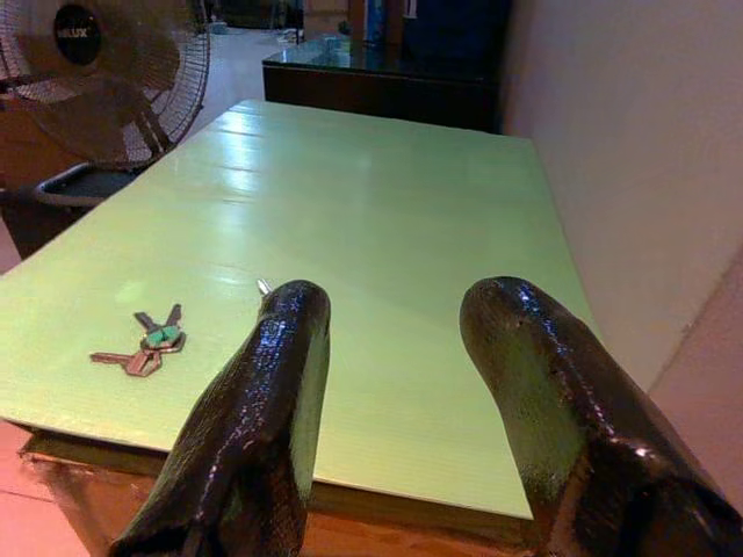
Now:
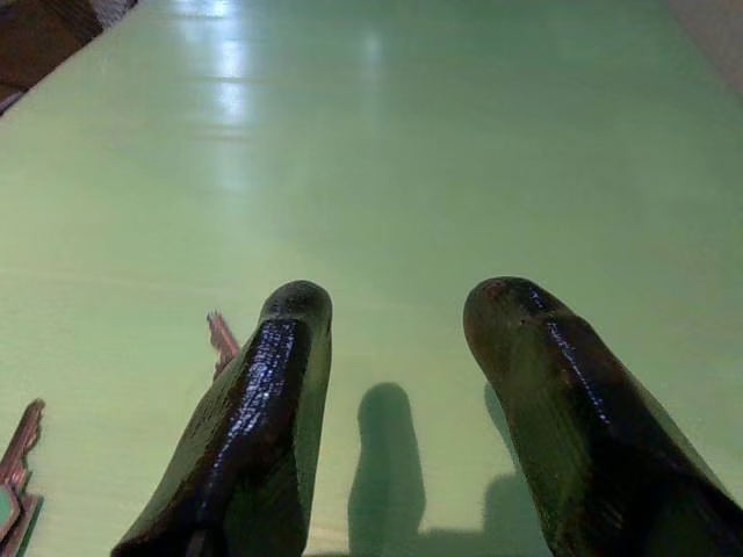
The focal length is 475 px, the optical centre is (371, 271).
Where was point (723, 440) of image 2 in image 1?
[459, 341]
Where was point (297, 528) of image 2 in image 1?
on the gripper
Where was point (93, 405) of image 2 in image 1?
[200, 312]
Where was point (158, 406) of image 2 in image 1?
[229, 314]
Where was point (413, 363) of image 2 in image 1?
[341, 309]
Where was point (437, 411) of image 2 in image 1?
[347, 324]
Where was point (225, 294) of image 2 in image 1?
[258, 279]
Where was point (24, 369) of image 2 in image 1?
[168, 298]
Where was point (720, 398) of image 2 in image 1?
hidden
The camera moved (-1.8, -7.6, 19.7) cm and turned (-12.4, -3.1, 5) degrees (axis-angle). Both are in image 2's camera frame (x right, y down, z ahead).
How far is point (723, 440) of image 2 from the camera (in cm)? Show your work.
Match in image 1: (459, 341)
Lens distortion: small
Without the rotation = (459, 341) rotated by (12.4, 3.1, -5) degrees = (487, 229)
Parallax in x = 487 - 723 = -236 px
Pixels from centre = 487 - 371 = 116 px
Depth = (focal length · move right - pixels from centre · move ahead) / parallax = (475 · (-1.8) - 116 · 19.7) / (-236) = (-855 - 2285.2) / (-236) = -3140.2 / (-236) = 13.3 cm
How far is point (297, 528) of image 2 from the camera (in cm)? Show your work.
Match in image 1: it moves with the camera, so can't triangulate
Depth by eye ≈ 6.8 cm
